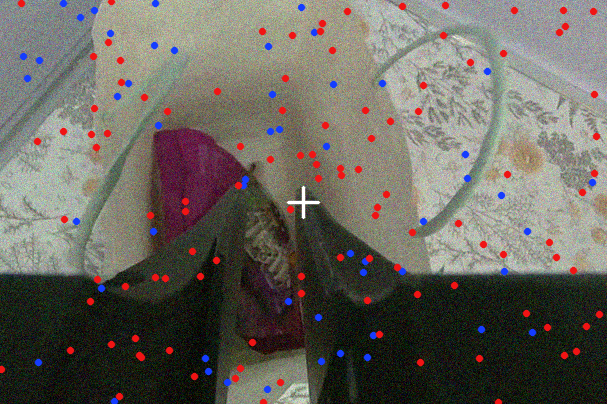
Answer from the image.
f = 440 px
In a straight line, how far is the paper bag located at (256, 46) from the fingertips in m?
0.170 m
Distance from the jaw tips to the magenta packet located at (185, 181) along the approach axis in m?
0.100 m
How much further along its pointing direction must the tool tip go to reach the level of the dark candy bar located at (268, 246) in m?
0.072 m
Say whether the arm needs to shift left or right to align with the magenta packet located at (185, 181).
Left
